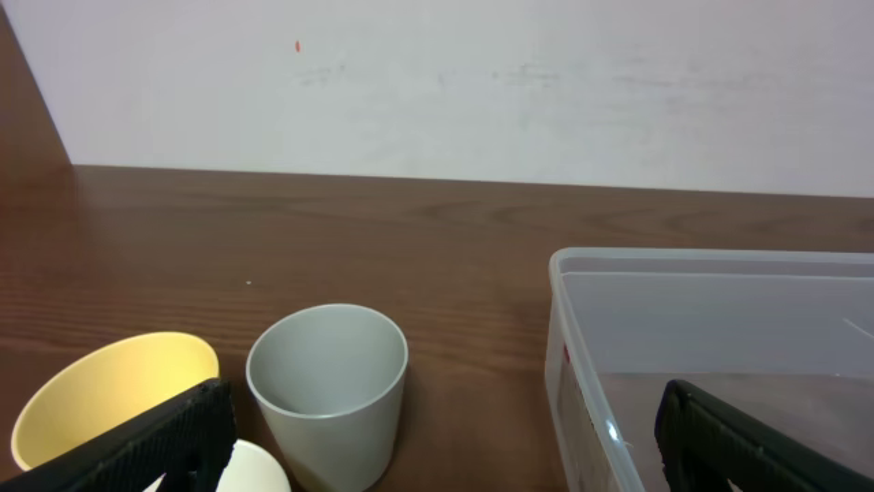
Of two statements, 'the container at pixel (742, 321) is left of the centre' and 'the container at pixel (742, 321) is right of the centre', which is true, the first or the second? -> the second
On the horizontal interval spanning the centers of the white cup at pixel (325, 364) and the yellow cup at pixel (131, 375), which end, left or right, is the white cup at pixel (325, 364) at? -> right
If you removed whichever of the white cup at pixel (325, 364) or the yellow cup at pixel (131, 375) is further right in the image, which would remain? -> the yellow cup
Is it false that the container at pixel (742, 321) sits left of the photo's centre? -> yes
